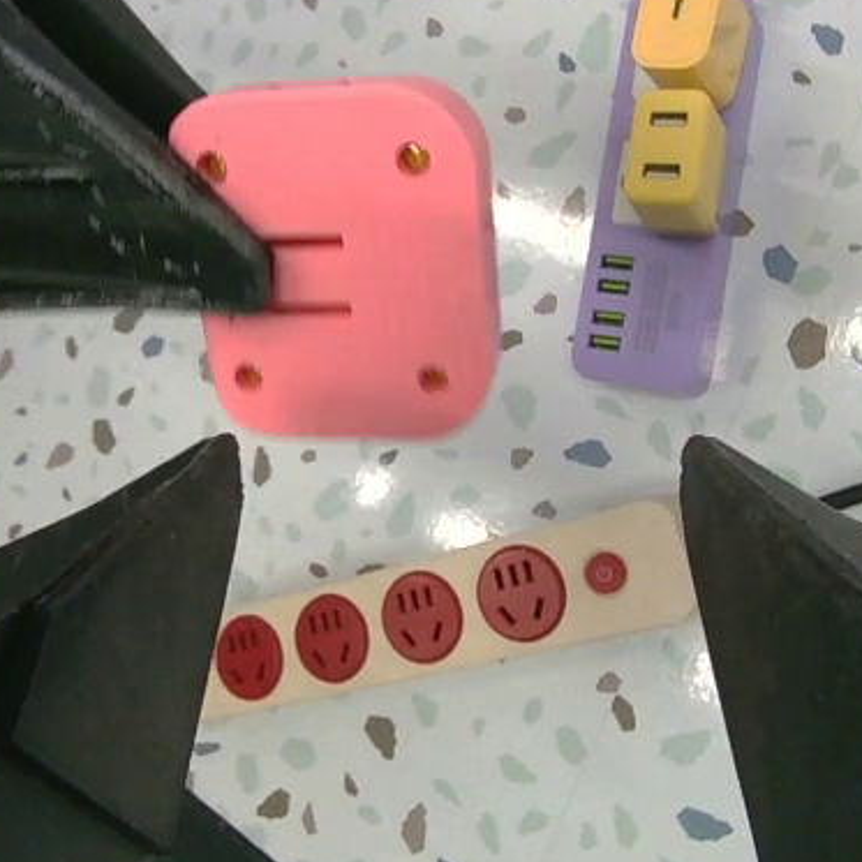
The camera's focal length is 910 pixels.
<question>hey, quick one: which side does the yellow plug at (692, 33) need to scoot toward to be centred horizontally in the picture?</question>
<answer>Left.</answer>
<question>When the purple strip at (671, 306) is moved to the yellow plug at (692, 33), is the motion up or down in the image?</question>
<answer>Up.</answer>
<question>Should the purple strip at (671, 306) go left or right, in this view, to end up in line with the gripper?</question>
<answer>Left.</answer>
